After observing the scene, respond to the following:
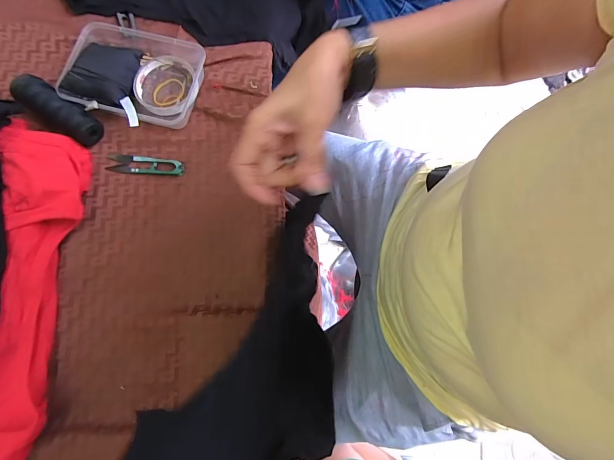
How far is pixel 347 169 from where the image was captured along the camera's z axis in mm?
568

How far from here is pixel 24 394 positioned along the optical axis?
36.1cm

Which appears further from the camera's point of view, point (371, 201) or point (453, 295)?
point (371, 201)

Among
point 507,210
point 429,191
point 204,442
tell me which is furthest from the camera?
point 429,191

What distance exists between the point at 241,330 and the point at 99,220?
0.235 m

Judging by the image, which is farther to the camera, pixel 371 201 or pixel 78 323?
pixel 371 201

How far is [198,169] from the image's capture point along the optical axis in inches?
18.37

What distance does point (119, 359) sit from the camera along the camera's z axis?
409 millimetres

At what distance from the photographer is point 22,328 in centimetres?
38.3

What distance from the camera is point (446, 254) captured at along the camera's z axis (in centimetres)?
35.0

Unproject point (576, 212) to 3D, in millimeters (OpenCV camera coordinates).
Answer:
(164, -11, 211)

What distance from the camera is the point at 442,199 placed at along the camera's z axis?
15.75 inches

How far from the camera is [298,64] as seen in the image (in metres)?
0.293

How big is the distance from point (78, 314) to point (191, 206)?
186mm

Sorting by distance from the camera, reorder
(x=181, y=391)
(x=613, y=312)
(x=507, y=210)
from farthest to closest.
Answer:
(x=181, y=391)
(x=507, y=210)
(x=613, y=312)

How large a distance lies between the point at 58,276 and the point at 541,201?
0.506m

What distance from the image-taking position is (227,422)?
0.337 meters

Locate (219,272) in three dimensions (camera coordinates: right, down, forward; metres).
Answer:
(-0.108, 0.053, 0.431)

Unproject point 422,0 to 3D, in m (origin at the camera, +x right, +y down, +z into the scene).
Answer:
(0.199, -0.398, 0.600)

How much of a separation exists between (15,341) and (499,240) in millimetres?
491

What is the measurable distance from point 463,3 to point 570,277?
27.0 cm

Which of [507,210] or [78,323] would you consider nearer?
[507,210]
